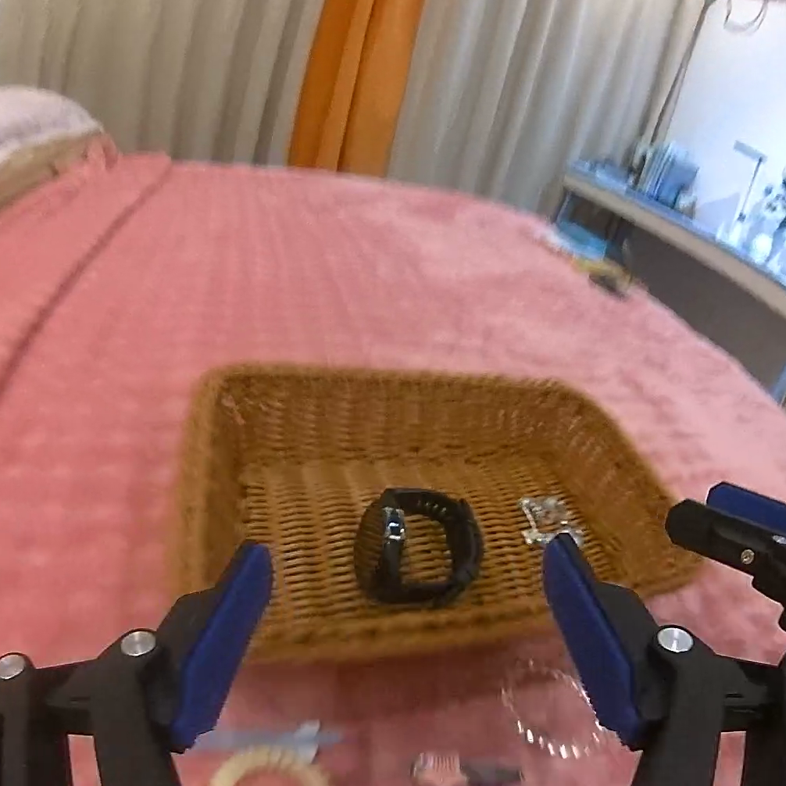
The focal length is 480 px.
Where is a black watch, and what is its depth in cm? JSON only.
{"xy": [384, 525], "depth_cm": 22.1}
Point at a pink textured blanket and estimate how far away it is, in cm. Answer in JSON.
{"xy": [58, 419], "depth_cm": 28.5}
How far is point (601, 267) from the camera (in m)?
1.03
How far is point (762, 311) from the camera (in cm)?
138.1
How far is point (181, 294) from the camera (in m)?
0.47
